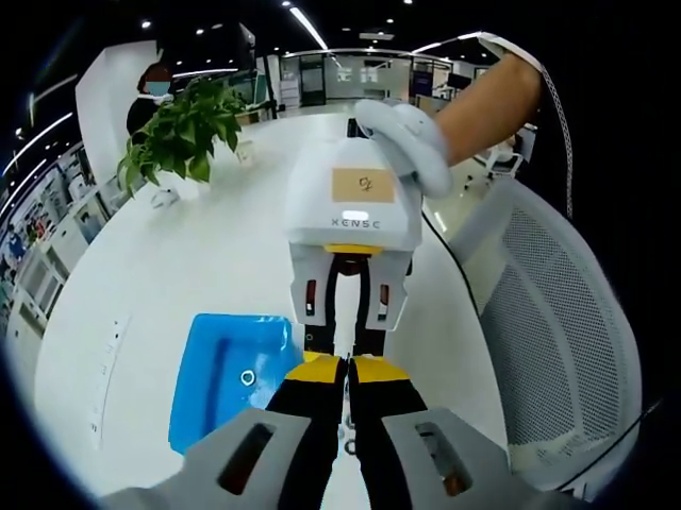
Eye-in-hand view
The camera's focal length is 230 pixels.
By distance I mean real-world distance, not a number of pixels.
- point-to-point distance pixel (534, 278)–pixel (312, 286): 28.5 centimetres
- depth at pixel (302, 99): 501.5 centimetres
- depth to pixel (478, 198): 192.9 centimetres
